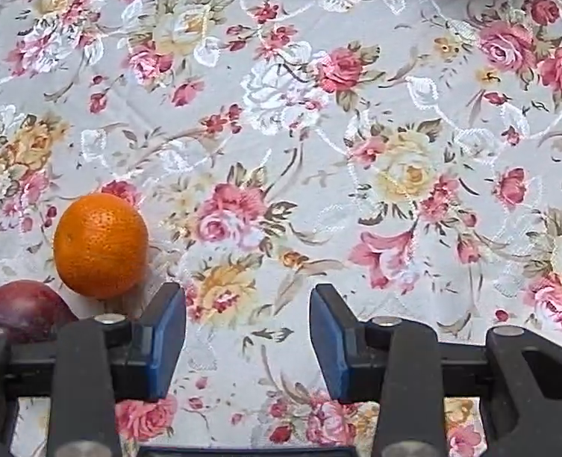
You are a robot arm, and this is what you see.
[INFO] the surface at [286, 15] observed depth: 25 cm
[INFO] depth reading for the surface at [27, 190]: 24 cm
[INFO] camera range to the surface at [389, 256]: 22 cm
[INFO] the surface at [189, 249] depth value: 23 cm
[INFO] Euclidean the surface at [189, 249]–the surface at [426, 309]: 10 cm
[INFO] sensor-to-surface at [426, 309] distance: 21 cm
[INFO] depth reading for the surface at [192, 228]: 23 cm
